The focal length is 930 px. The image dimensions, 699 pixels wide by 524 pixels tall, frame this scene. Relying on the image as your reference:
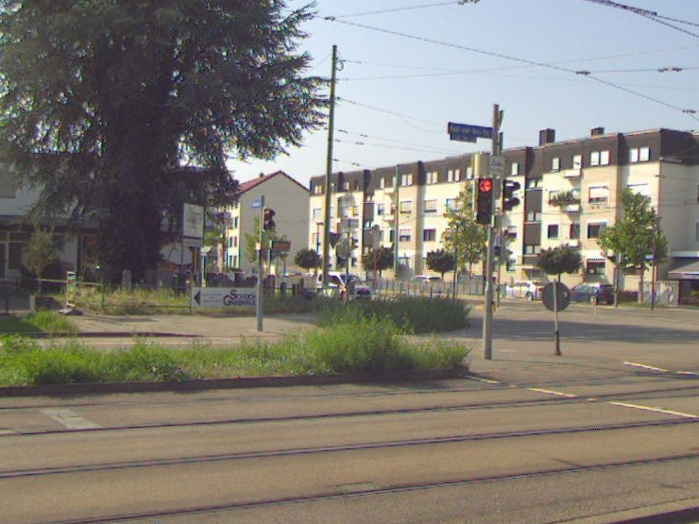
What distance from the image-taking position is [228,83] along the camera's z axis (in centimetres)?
3234

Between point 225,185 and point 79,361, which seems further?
point 225,185

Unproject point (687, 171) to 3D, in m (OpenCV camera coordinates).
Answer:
(25.53, -6.63, 73.17)

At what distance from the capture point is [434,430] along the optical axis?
908 cm

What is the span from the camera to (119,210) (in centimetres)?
3612

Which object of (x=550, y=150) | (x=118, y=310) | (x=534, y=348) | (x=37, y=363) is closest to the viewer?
(x=37, y=363)

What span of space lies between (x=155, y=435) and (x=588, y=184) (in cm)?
7136

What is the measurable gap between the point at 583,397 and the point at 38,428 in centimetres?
679

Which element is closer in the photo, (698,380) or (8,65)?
(698,380)

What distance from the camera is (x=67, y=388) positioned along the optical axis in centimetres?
1063

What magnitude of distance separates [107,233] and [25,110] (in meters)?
5.41

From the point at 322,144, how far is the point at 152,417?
35.1 meters

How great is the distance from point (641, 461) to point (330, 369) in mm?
5716

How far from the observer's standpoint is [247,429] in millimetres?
8551

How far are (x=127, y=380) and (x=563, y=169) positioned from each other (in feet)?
230

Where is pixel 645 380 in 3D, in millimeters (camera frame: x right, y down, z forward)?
(4364, 1686, 14179)

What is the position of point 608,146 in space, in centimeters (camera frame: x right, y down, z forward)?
(1998, -857, 7423)

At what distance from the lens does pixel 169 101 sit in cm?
3177

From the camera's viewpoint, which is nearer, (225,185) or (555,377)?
(555,377)

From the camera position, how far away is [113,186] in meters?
36.3

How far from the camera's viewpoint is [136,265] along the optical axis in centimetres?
3633

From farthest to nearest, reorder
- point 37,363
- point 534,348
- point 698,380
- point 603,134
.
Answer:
point 603,134, point 534,348, point 698,380, point 37,363

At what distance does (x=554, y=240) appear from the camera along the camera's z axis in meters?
79.3
